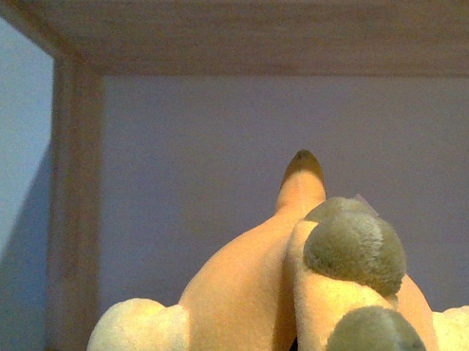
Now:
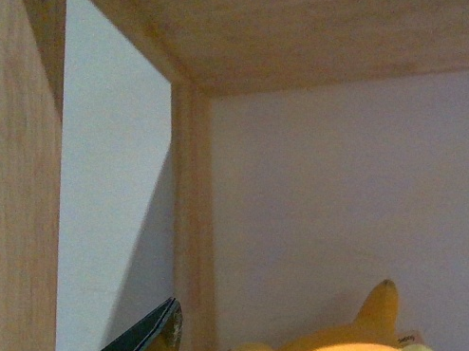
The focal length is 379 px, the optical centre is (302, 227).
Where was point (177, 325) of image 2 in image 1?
on the gripper
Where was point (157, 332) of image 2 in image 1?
on the gripper
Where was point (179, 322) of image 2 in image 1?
on the gripper
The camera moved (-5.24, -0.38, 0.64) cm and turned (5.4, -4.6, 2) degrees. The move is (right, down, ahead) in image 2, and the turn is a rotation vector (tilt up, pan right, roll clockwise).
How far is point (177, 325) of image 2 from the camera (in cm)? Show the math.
Match in image 1: it moves with the camera, so can't triangulate
Depth ≈ 9.9 cm
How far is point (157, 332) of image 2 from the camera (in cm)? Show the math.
Match in image 1: it moves with the camera, so can't triangulate
Depth ≈ 8.6 cm
